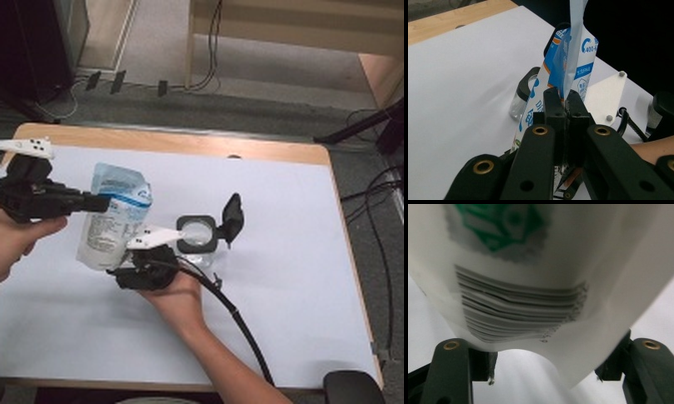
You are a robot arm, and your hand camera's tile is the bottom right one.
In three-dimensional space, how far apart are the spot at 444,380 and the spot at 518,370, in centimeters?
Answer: 8.8 centimeters
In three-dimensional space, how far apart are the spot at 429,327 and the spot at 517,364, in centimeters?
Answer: 9.6 centimeters
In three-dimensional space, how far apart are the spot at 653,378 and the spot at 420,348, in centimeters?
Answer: 16.8 centimeters
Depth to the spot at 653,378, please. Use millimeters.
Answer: 55 millimeters
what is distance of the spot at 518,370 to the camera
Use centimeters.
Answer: 13.4 centimeters
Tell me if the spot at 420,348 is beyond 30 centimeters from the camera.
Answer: No
